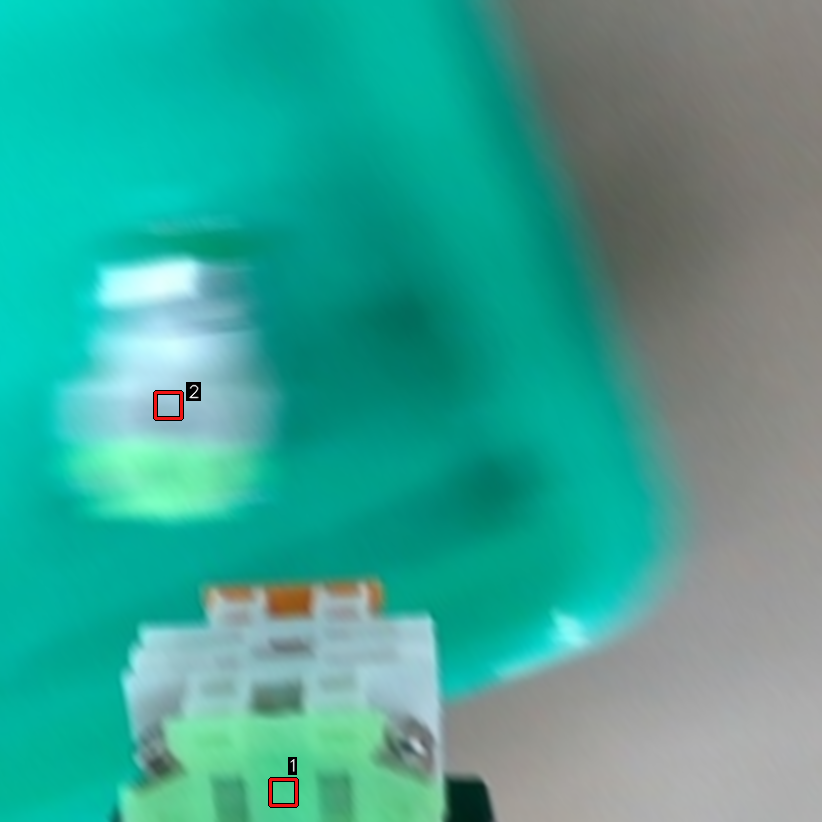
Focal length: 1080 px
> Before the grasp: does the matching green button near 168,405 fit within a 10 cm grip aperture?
yes
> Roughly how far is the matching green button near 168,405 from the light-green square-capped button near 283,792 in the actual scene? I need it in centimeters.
16.6 cm
